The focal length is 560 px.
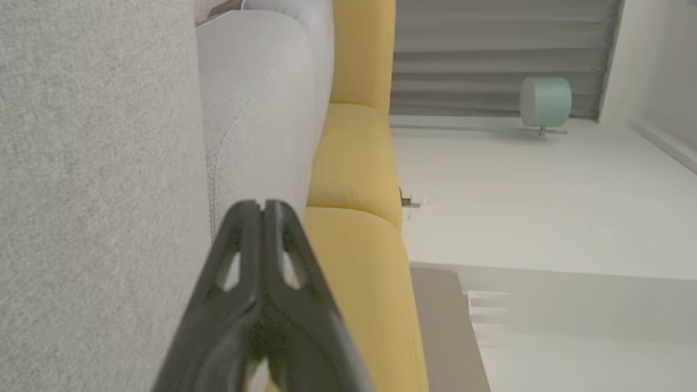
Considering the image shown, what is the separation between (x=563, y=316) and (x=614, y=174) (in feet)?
3.68

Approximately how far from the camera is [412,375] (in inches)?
46.28

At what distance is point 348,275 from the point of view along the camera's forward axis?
1453mm

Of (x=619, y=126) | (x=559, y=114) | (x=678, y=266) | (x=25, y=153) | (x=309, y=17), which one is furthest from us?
(x=619, y=126)

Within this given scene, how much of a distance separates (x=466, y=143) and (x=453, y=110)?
1.781ft

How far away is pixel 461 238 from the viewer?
90.49 inches

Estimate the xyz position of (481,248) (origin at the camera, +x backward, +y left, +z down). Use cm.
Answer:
(-222.2, -49.4, 19.7)

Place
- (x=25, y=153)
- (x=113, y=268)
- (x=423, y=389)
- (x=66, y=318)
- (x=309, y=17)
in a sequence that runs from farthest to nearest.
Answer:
(x=309, y=17)
(x=423, y=389)
(x=113, y=268)
(x=66, y=318)
(x=25, y=153)

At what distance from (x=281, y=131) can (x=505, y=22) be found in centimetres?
296.9

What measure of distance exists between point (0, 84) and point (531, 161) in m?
3.13

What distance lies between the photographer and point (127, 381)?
25.1 cm

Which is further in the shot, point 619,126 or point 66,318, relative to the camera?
point 619,126

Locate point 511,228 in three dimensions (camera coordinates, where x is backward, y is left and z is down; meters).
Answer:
(-2.394, -0.649, 0.132)

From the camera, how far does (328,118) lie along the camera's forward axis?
8.495ft

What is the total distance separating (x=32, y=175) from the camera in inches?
6.71

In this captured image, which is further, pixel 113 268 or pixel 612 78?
pixel 612 78

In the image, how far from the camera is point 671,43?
3.48 metres

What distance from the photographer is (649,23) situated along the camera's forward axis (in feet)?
11.43

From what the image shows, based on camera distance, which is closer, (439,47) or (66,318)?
(66,318)

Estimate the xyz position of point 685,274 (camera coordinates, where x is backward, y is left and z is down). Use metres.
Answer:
(-2.143, -1.174, 0.275)

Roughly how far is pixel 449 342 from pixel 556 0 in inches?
101.86

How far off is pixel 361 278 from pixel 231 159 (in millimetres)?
852

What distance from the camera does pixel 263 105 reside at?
84.7 centimetres
